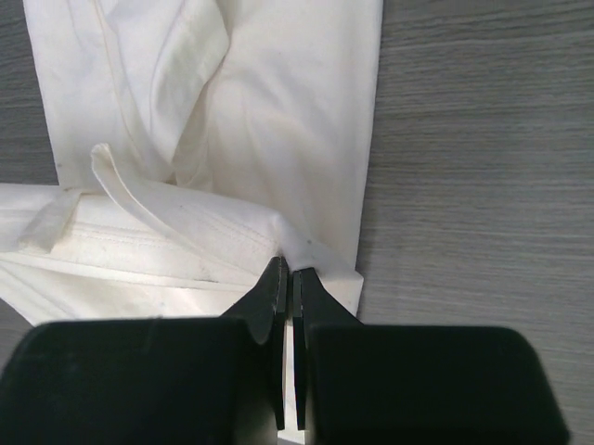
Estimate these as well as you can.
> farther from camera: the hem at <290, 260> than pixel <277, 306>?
Yes
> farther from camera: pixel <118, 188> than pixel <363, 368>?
Yes
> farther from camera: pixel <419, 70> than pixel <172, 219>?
Yes
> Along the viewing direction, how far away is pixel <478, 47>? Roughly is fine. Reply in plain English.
Seen from the camera, pixel <478, 47> lies at a depth of 18 centimeters.
